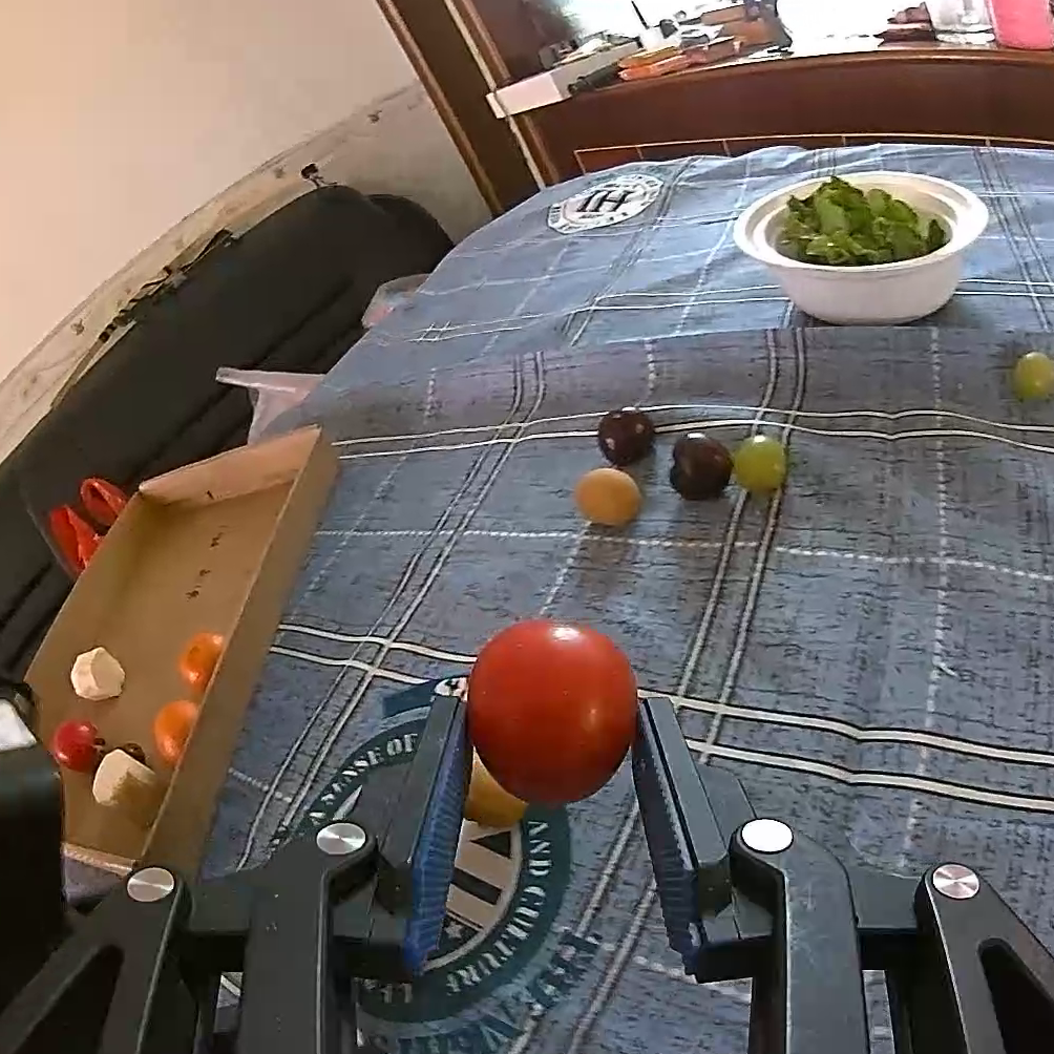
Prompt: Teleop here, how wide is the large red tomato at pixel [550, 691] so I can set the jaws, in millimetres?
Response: 30 millimetres

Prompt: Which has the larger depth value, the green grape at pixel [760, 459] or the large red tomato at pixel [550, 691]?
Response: The green grape

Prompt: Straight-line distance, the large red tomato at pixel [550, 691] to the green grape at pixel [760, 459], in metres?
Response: 0.183 metres

